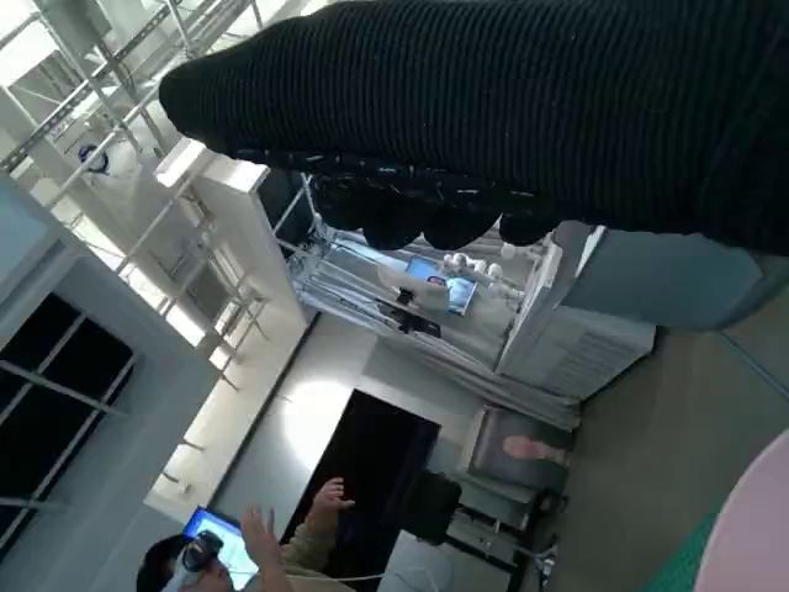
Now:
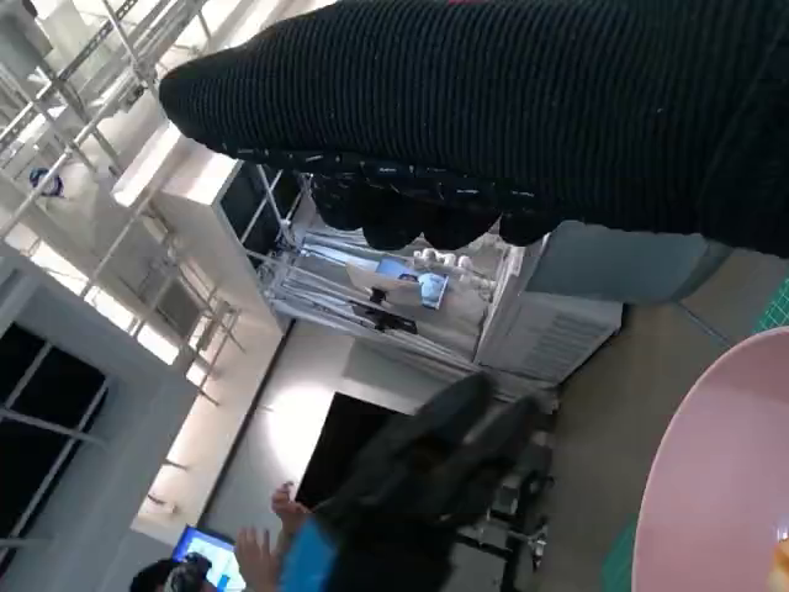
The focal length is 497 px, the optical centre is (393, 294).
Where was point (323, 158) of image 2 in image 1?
on the gripper
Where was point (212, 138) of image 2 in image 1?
on the gripper
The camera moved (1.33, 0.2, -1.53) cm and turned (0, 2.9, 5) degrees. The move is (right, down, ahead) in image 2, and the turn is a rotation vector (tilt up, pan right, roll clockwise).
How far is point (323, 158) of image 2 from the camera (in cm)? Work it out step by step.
Same point in image 1: it moves with the camera, so can't triangulate
Depth by eye ≈ 10.1 cm
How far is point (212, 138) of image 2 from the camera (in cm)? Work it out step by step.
Same point in image 1: it moves with the camera, so can't triangulate
Depth by eye ≈ 10.3 cm
